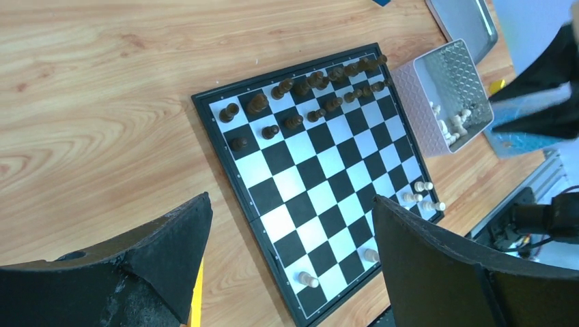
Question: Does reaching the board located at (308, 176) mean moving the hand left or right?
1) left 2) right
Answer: 2) right

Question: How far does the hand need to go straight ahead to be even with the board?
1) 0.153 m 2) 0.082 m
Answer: 1) 0.153 m

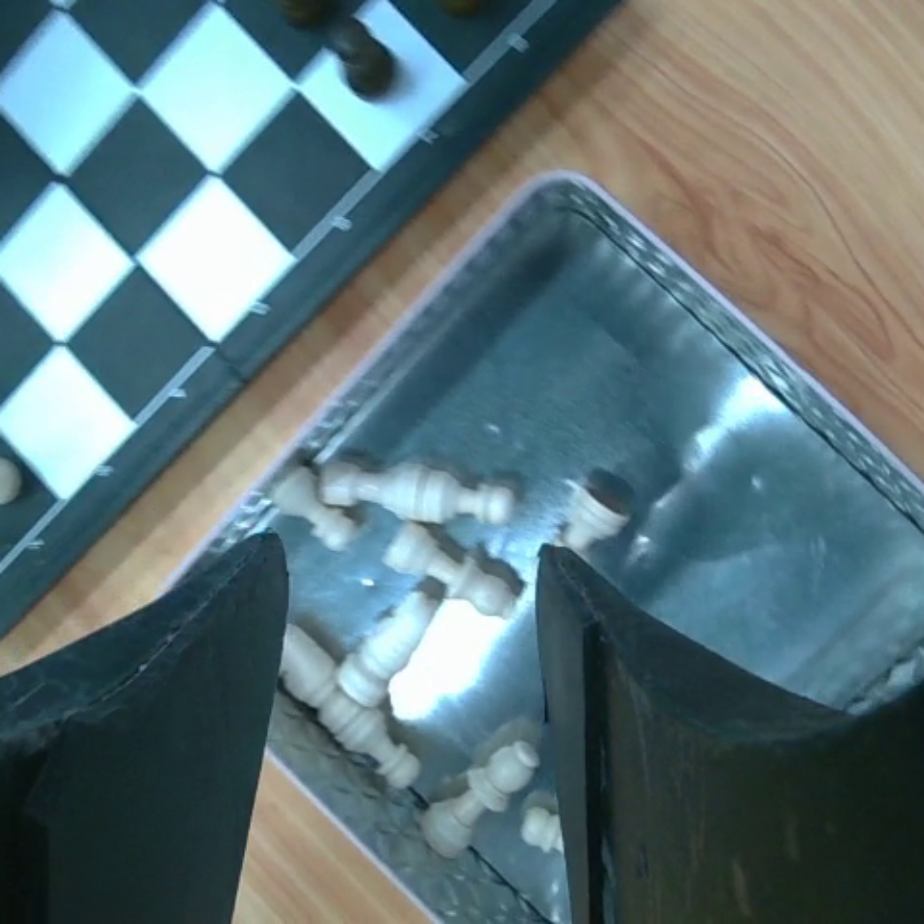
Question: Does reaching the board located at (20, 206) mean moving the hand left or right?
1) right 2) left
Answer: 2) left

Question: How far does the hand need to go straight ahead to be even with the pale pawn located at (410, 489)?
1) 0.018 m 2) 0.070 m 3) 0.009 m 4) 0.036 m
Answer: 2) 0.070 m

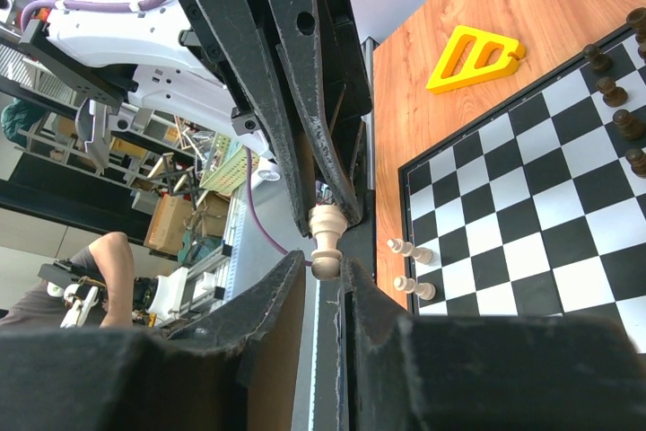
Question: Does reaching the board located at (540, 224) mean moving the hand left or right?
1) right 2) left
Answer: 1) right

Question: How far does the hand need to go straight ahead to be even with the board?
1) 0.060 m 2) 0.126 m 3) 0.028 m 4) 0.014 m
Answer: 2) 0.126 m

